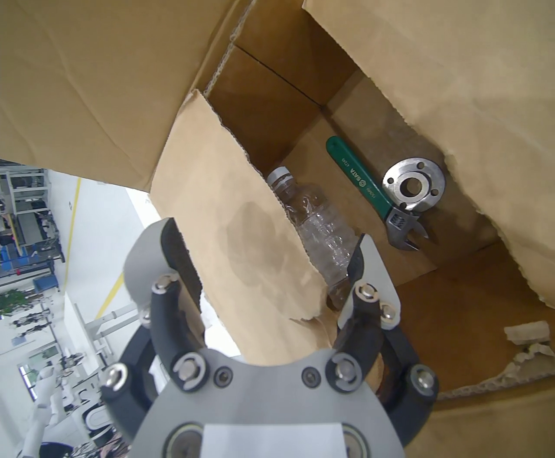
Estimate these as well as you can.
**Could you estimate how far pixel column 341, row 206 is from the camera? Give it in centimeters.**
Around 26.0 centimeters.

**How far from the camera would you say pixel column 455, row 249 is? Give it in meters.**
0.204 meters or so.

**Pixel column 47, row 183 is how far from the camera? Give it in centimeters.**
Its depth is about 348.2 centimeters.

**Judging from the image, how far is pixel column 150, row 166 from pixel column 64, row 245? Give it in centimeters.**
Looks like 507.7 centimeters.

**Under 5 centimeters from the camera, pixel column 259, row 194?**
No.

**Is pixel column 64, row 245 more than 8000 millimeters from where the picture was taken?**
No.

